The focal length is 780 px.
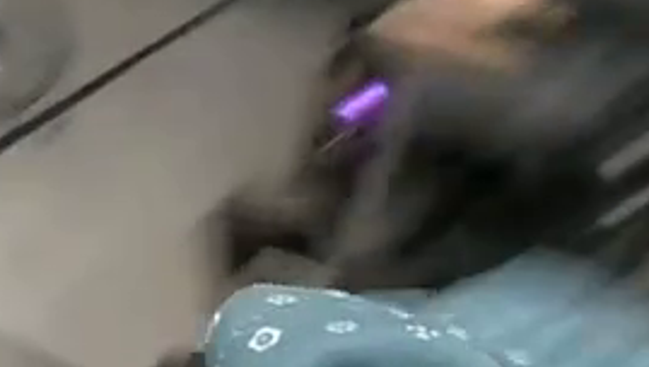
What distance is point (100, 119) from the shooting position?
118.87 inches

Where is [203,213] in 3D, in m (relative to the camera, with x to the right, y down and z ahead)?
(-0.410, 0.102, 2.604)

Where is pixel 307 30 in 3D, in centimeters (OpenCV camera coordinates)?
(-10.7, -78.9, 419.5)

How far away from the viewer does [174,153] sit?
9.548ft

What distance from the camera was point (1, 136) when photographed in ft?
9.078

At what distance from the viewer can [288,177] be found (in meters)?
2.906

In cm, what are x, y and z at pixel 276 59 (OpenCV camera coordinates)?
(-24.9, -59.5, 386.9)

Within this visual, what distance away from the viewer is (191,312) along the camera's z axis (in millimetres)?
2160

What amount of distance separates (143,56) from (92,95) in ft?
1.403

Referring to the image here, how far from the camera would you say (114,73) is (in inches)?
130.78

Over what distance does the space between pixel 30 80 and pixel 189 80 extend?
33.94 inches

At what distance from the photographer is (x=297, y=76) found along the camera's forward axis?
375.6cm

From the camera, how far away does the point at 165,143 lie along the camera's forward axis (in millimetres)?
2971

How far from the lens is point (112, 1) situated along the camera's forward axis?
3.827 m
